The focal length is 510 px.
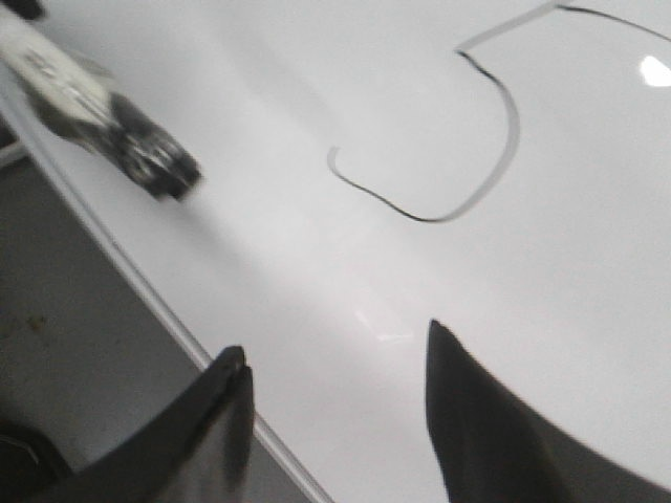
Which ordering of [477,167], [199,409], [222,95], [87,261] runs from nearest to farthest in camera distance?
[199,409] → [477,167] → [222,95] → [87,261]

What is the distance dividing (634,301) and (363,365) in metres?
0.17

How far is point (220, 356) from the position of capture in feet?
0.35

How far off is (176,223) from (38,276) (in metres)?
0.84

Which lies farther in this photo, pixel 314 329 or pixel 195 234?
pixel 195 234

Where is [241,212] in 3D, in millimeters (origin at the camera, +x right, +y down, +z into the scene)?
(-65, -20, 371)

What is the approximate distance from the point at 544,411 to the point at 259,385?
0.21m

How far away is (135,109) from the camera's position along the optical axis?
0.17 meters

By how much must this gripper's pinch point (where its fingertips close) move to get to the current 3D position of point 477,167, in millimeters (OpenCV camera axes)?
(76, -71, 166)

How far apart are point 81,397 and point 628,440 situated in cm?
98.6

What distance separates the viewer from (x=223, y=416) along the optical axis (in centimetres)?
8.7

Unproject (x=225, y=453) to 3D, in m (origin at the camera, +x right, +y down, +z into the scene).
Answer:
(-0.018, 0.036, 0.088)

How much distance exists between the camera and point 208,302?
0.41m

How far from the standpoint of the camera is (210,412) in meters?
0.08

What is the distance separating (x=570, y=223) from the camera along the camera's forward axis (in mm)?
265

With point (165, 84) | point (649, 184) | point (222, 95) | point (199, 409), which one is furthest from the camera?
point (165, 84)

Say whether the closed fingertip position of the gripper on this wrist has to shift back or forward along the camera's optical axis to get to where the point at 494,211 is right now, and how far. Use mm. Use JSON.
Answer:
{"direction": "forward", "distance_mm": 166}

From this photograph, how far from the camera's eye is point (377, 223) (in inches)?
12.55

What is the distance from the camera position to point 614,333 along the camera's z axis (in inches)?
10.50

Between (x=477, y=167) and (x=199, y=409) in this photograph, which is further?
(x=477, y=167)

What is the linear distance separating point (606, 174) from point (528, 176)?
35 mm

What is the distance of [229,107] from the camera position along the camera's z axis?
0.36m

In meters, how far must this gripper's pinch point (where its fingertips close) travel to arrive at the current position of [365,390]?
0.25

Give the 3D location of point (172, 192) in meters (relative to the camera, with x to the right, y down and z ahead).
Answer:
(-0.050, -0.015, 0.163)

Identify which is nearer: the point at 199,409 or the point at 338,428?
the point at 199,409

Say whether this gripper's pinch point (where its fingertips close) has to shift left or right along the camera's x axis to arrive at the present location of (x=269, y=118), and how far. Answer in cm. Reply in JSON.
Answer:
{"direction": "left", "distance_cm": 4.4}

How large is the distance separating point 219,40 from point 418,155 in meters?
0.16
